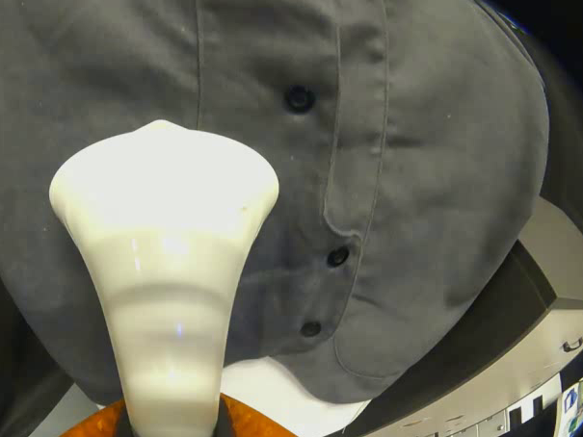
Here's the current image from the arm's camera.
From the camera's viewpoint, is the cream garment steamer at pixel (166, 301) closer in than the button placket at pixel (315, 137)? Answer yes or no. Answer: yes
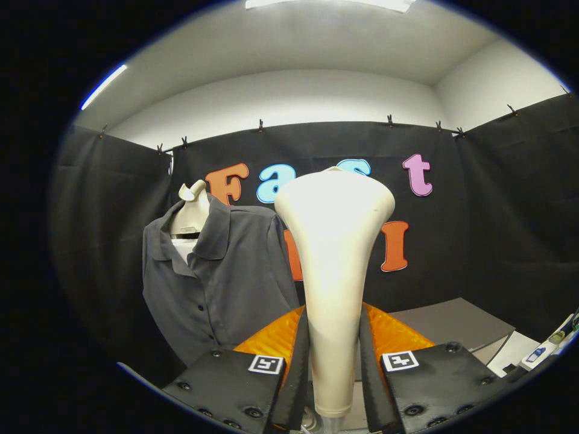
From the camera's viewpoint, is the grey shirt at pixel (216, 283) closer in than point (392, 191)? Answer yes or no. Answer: yes
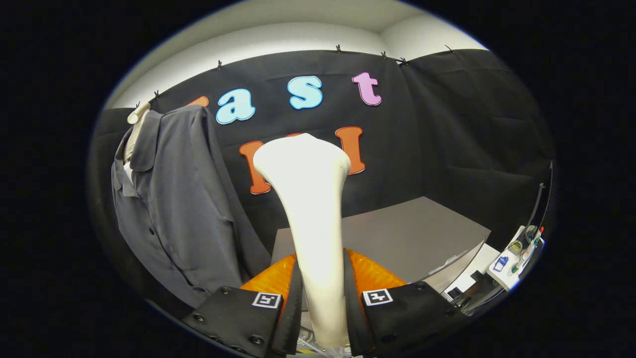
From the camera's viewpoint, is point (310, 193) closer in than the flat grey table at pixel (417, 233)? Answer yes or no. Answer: yes
